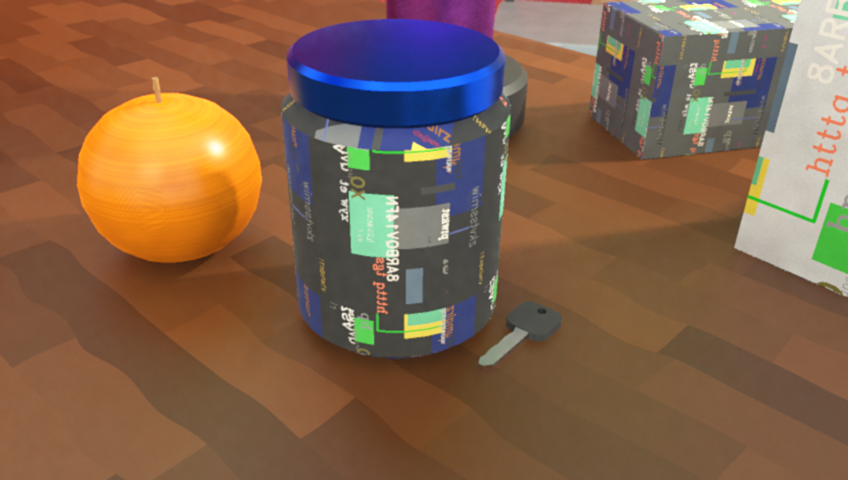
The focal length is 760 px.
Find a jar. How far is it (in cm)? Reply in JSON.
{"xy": [396, 182], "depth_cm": 24.0}
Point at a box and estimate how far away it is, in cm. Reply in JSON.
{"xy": [689, 73], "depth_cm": 41.5}
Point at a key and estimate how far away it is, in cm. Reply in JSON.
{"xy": [523, 328], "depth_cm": 29.7}
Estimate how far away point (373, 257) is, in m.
0.255
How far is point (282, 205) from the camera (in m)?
0.386
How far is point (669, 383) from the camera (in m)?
0.276
